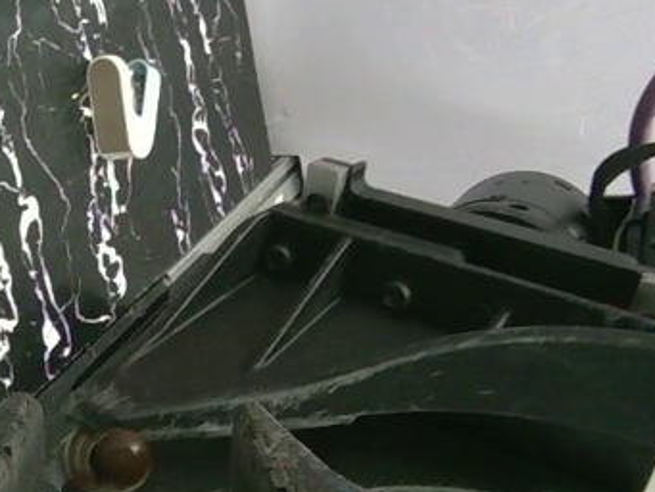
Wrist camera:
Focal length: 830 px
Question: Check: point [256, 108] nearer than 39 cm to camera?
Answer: nope

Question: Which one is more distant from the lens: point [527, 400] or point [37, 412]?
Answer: point [527, 400]

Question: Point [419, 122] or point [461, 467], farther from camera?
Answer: point [419, 122]

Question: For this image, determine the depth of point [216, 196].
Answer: ~68.7 cm

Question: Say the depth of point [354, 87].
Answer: ~76.7 cm

